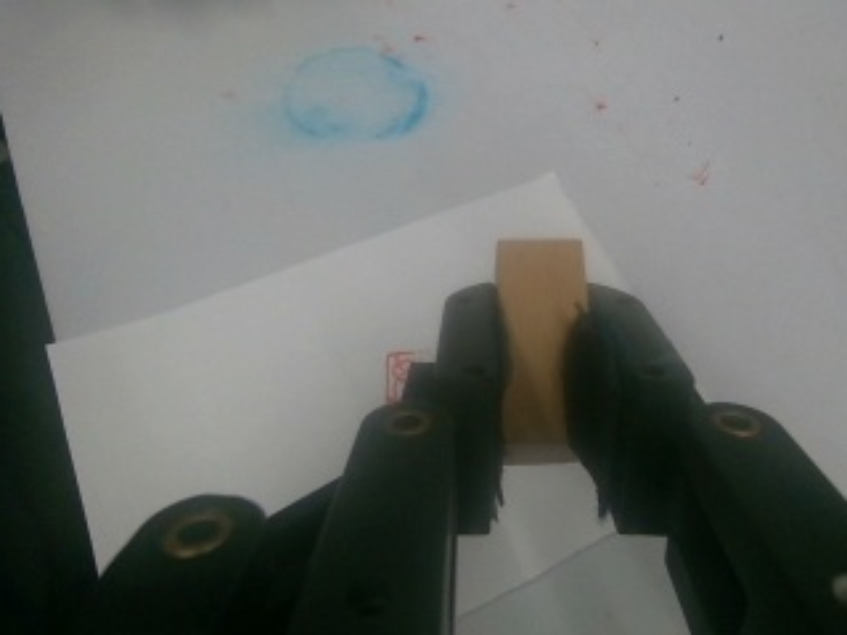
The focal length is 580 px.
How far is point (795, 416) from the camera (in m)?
0.16
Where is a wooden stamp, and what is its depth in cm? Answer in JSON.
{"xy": [538, 347], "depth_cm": 9.7}
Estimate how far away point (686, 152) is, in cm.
19.7
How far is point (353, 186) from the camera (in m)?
0.18
